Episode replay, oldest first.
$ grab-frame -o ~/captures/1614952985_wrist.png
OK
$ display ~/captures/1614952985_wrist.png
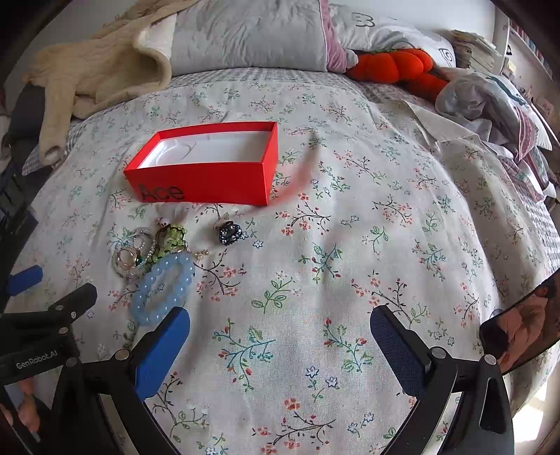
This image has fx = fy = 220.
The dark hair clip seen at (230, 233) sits 20.1 centimetres from the camera.
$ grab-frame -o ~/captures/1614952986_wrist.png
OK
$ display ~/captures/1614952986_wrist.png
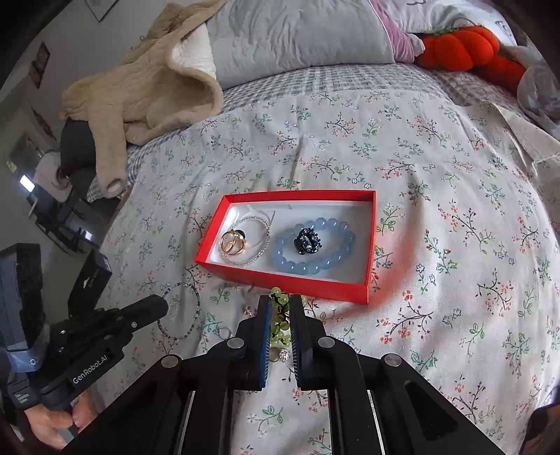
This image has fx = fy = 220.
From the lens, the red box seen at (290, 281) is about 18.6 centimetres away.
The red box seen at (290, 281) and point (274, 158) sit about 26.3 centimetres from each other.
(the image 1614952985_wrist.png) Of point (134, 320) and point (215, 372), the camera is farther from point (134, 320).
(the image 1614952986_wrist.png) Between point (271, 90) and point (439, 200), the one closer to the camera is point (439, 200).
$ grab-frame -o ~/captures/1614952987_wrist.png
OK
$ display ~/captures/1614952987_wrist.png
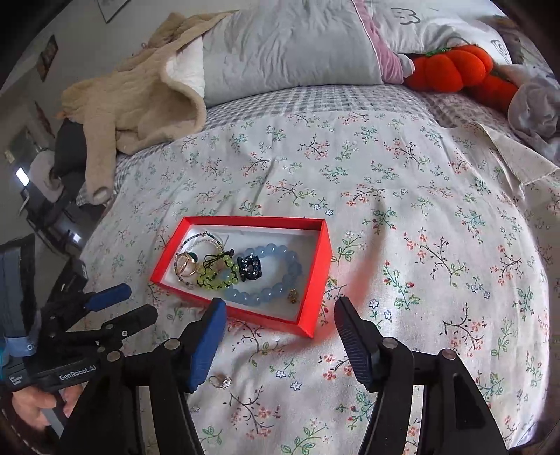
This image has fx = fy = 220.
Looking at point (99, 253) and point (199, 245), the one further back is point (99, 253).
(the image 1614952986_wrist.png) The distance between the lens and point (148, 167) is 55.6 centimetres.
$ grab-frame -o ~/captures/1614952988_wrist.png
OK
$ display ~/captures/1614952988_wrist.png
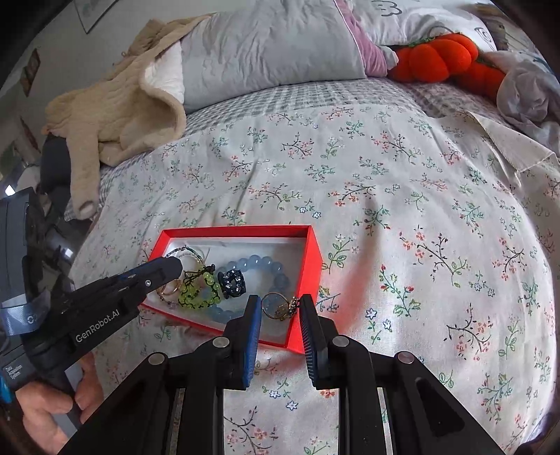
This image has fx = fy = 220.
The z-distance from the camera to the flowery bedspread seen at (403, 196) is 22.1 centimetres.
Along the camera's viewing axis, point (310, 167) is 31.5 centimetres out.
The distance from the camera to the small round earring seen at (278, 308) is 15.2 centimetres.
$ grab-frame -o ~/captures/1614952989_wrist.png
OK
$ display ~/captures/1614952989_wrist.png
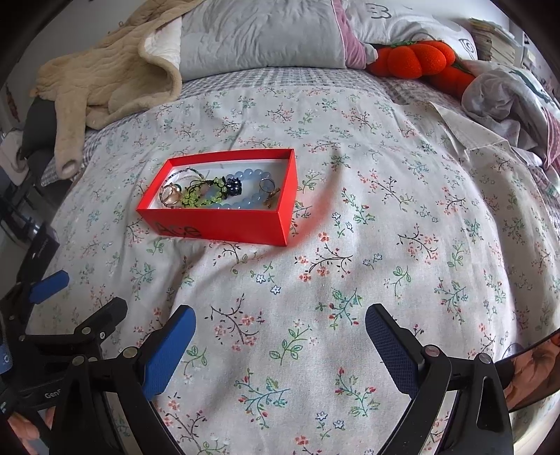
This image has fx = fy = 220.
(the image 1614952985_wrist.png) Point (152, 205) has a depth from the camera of 23.8 centimetres.
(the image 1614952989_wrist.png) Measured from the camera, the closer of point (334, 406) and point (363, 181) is point (334, 406).
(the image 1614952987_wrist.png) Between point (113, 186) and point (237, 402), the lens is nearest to point (237, 402).
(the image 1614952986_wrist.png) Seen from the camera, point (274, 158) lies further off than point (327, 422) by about 22.5 centimetres.
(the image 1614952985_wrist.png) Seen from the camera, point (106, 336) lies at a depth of 14.5 centimetres.
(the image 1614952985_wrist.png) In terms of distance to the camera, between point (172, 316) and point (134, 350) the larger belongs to point (172, 316).
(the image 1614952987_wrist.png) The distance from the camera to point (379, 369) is 6.4 centimetres.
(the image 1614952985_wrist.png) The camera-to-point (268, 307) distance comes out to 17.1 centimetres.
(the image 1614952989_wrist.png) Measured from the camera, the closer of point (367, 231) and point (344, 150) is point (367, 231).
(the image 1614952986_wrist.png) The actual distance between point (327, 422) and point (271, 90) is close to 63.2 centimetres.
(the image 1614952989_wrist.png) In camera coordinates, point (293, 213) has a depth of 25.1 centimetres.
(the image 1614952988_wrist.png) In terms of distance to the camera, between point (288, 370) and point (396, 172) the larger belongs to point (396, 172).
